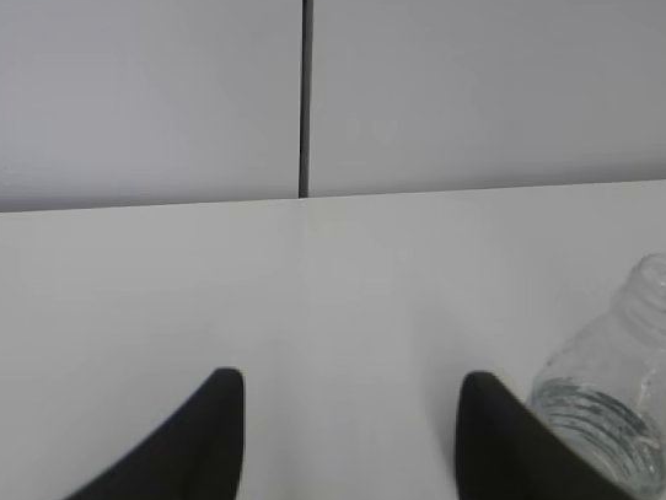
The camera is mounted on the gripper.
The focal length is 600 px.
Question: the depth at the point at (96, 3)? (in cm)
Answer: ~42.7 centimeters

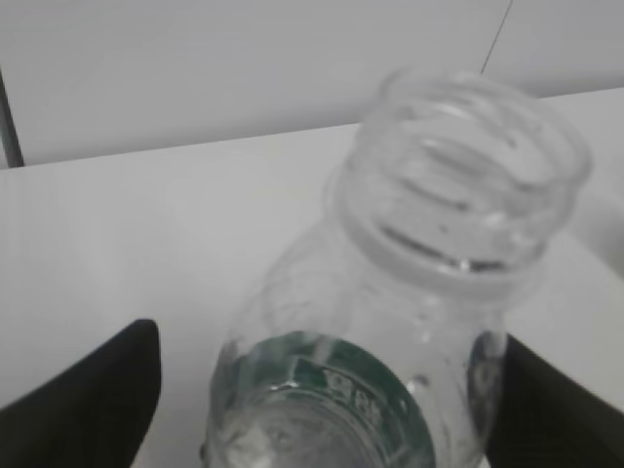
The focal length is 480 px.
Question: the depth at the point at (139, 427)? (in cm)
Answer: ~10.7 centimeters

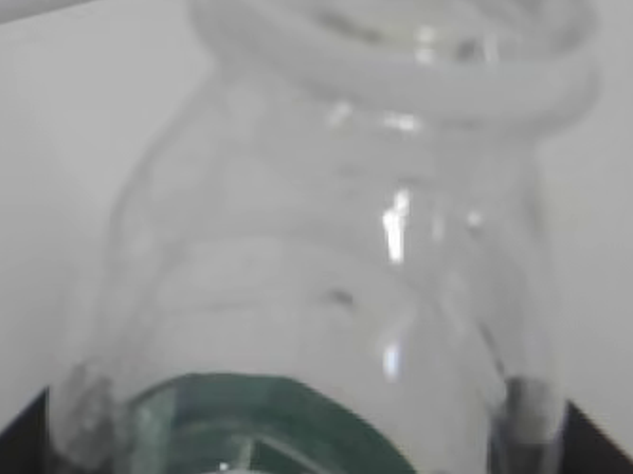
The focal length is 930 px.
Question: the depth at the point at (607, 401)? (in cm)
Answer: ~29.0 centimeters

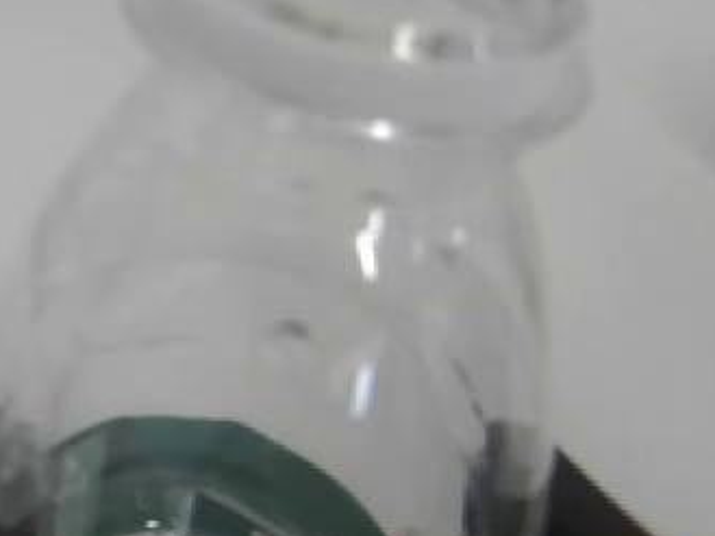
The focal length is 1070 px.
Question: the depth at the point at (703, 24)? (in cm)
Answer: ~43.5 centimeters

